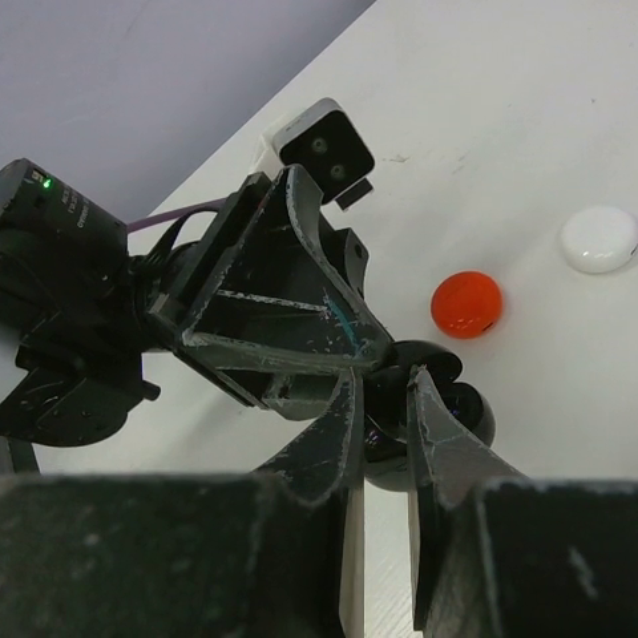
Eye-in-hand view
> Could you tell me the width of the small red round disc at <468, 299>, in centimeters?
~4.8 cm
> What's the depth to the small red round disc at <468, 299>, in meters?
~0.345 m
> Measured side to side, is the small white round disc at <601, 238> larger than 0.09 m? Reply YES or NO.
NO
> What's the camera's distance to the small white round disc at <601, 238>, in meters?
~0.326 m
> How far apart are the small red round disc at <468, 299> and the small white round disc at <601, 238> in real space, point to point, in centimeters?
~9.2 cm
